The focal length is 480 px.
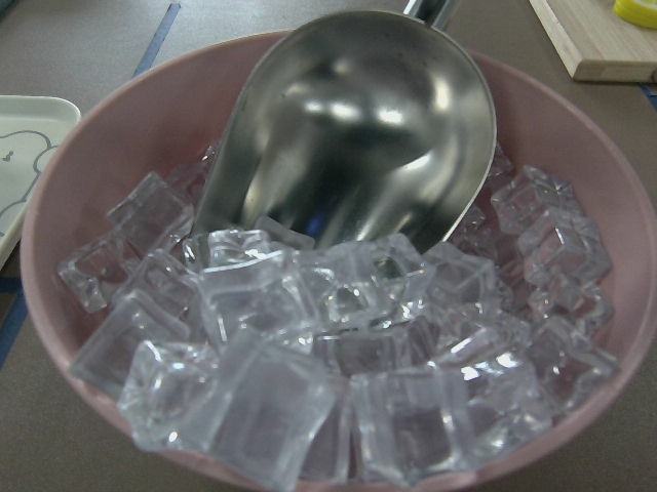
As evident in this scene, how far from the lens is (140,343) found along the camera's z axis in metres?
0.122

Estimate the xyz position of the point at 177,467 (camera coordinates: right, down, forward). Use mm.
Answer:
(-60, 86, 187)

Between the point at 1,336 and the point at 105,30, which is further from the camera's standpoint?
the point at 105,30

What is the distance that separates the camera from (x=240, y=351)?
10.2 centimetres

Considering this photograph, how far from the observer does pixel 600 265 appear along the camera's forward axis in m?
0.159

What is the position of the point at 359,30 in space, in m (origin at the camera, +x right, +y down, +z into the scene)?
(0.013, -0.089, 0.194)

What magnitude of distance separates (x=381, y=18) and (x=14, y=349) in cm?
21.7

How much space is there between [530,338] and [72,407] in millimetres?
184

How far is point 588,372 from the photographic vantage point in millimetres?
127

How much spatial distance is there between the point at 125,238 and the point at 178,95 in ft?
0.224

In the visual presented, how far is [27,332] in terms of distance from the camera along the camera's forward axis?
224 mm

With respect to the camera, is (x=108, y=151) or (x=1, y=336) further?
(x=1, y=336)

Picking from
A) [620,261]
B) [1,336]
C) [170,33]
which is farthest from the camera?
[170,33]

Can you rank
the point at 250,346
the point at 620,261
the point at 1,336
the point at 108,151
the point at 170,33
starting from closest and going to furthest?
1. the point at 250,346
2. the point at 620,261
3. the point at 108,151
4. the point at 1,336
5. the point at 170,33

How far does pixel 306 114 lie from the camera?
201 millimetres

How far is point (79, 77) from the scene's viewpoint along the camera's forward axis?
363 mm

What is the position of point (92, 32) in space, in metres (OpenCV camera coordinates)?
(-0.203, -0.186, 0.408)

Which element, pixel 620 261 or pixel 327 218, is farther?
pixel 327 218

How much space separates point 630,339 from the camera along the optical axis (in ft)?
0.425

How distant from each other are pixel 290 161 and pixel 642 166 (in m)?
0.248

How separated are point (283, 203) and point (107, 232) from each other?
0.230 ft

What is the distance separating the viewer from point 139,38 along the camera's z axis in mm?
404

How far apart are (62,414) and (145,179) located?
10.5 centimetres
